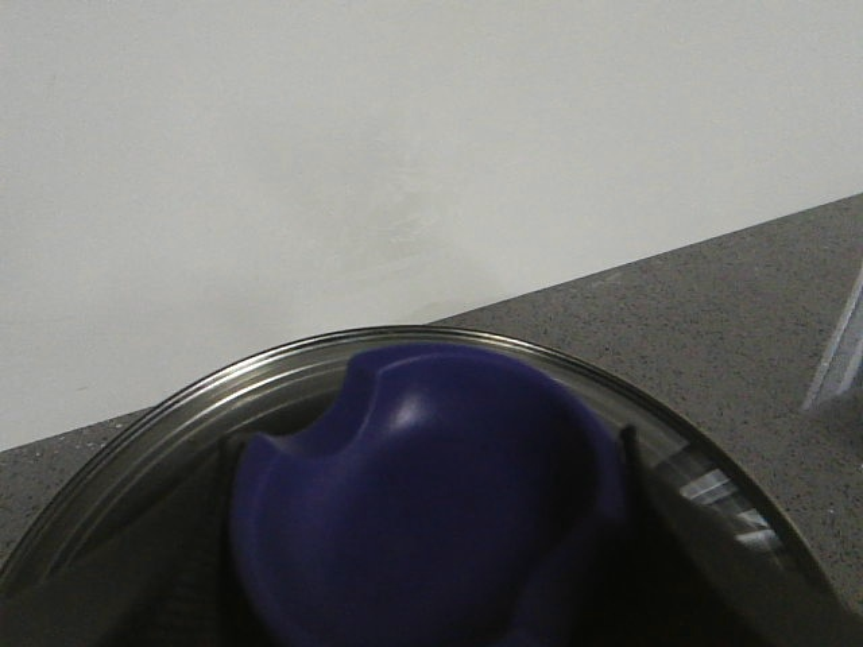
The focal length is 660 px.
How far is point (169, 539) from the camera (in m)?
0.077
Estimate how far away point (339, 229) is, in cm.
36.6
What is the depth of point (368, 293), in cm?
39.6
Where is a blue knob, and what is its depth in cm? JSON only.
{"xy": [445, 511], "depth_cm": 10.5}
